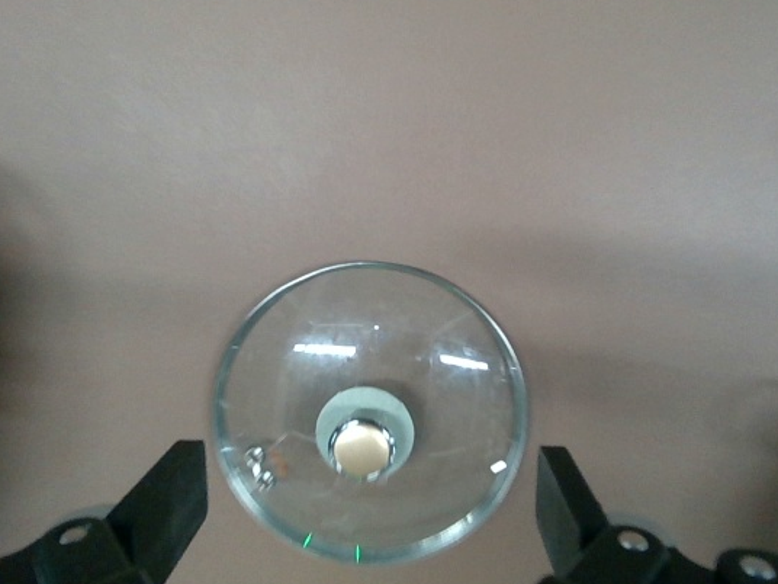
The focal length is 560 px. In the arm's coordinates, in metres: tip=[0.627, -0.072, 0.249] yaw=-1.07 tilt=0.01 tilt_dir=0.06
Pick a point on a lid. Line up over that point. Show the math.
Lid: at (370, 345)
Going straight down, the gripper lands at: (393, 321)
Error right in the picture ≈ -0.016 m
Error up in the picture ≈ -0.017 m
Picture right, in the arm's axes = (cos(yaw), sin(yaw)) = (cos(-1.07), sin(-1.07)) = (0.480, -0.877)
Picture up, in the arm's axes = (-sin(yaw), cos(yaw)) = (0.877, 0.480)
Move = error right · picture right + error up · picture up = -0.016 · (0.480, -0.877) + (-0.017) · (0.877, 0.480) = (-0.023, 0.006) m
New position = tip + move = (0.627, -0.072) + (-0.023, 0.006) = (0.604, -0.066) m
Distance to move = √((-0.023)² + 0.006²) = 0.024 m
Lined up to begin with (within 0.02 m)? 0.024 ≥ 0.02, so no
